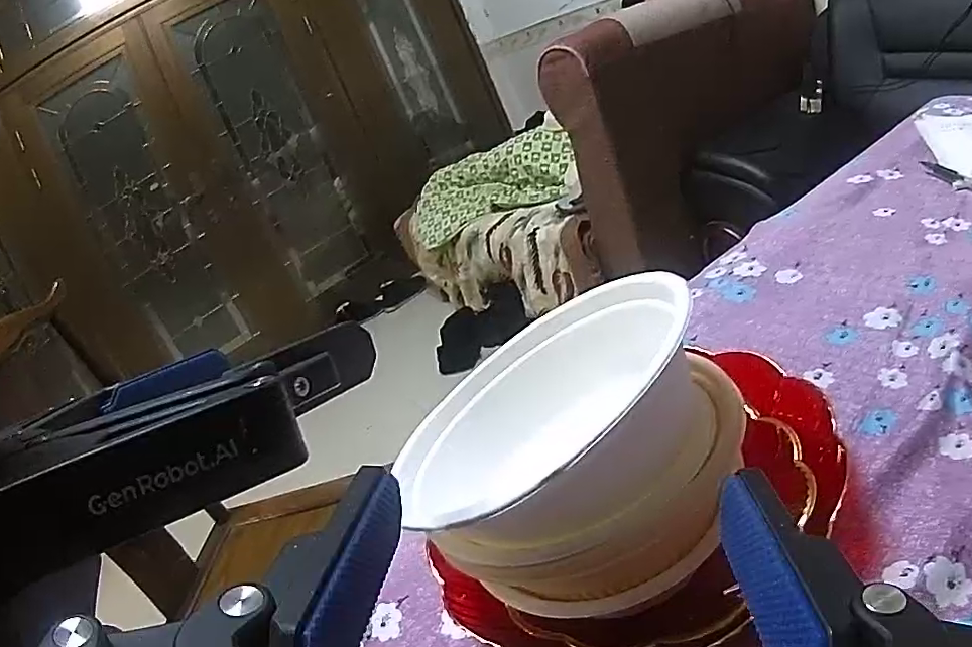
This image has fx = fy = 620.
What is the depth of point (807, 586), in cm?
7.9
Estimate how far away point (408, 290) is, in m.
3.08
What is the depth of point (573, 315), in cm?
30.5
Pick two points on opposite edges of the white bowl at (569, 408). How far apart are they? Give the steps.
True size ~ 10.8 cm
Opposite edges: (425, 530), (684, 331)
Size in the image = sqrt((684 - 425)**2 + (530 - 331)**2) = 327 px
